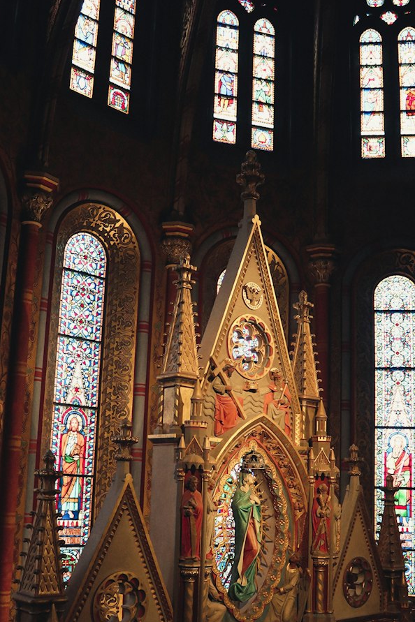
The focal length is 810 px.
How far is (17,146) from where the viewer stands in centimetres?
1168

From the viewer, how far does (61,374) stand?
12191 mm

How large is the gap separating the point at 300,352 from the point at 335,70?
24.9 ft

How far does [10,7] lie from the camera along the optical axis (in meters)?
11.9

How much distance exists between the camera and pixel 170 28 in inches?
562

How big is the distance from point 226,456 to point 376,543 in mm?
2925

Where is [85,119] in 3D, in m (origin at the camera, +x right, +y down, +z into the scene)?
(-1.92, -3.01, 12.85)

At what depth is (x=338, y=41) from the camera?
15.7 meters

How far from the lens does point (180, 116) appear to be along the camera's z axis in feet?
44.4

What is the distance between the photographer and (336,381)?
46.3 feet

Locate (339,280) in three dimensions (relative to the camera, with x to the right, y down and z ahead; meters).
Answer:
(2.40, -0.55, 14.69)

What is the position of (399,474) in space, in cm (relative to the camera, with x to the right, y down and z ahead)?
(332, 282, 1377)

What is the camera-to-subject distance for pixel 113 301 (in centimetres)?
1311

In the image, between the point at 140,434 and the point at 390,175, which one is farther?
the point at 390,175

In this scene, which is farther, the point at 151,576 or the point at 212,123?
the point at 212,123

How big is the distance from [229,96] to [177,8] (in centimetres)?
177

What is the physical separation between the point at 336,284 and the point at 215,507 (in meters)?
6.78

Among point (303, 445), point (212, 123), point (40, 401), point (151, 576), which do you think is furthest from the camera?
point (212, 123)

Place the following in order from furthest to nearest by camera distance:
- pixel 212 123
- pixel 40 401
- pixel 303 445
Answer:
pixel 212 123
pixel 40 401
pixel 303 445

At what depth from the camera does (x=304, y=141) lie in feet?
50.4

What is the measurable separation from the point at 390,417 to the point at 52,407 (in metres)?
5.95

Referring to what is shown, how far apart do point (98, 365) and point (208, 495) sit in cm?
462

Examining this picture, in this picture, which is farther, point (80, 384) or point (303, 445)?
point (80, 384)
